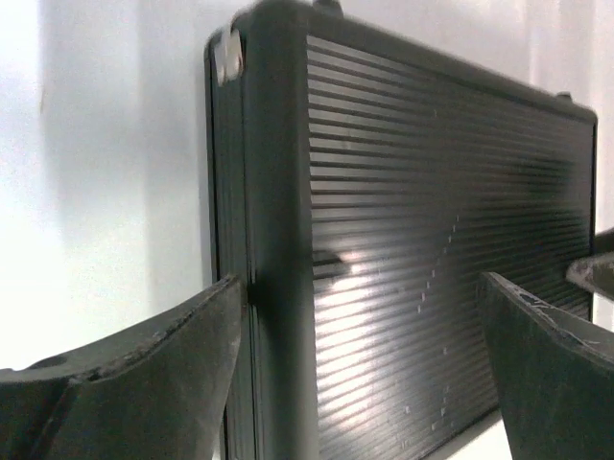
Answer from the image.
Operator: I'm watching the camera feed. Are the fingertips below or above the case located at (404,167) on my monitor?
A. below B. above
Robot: A.
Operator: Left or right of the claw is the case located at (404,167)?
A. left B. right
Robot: B.
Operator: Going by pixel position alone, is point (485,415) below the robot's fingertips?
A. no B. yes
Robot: B.
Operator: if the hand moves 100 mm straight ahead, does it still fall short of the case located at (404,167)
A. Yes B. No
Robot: B.
